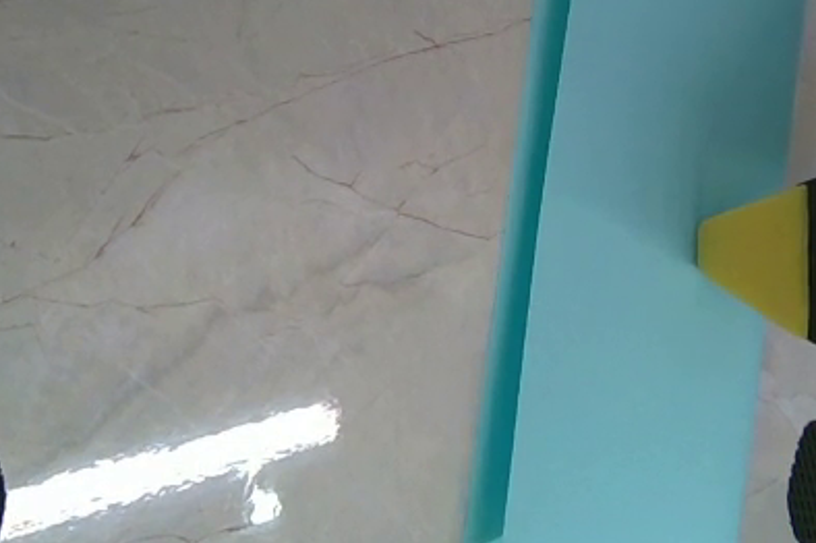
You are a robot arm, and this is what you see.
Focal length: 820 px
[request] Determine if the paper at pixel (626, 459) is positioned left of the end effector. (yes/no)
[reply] No
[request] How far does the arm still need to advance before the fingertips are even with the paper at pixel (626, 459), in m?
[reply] 0.099
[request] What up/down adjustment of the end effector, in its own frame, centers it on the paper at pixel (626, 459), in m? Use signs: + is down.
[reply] 0.104
